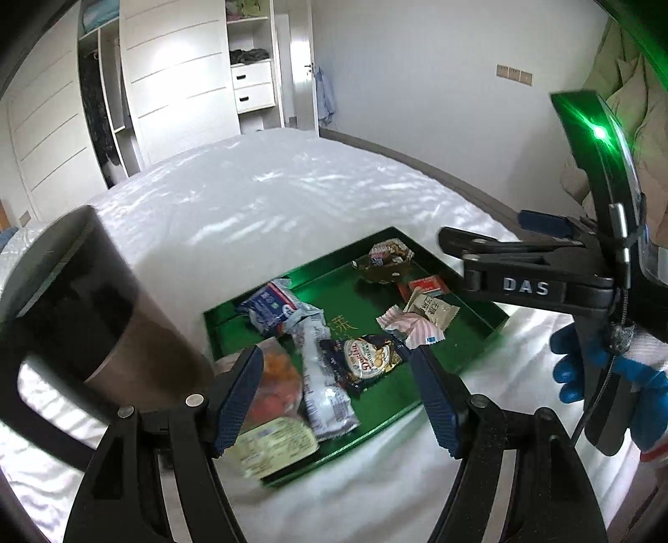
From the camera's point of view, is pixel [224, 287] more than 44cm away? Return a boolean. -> False
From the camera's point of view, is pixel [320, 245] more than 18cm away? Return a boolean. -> True
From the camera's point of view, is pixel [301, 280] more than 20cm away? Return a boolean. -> True
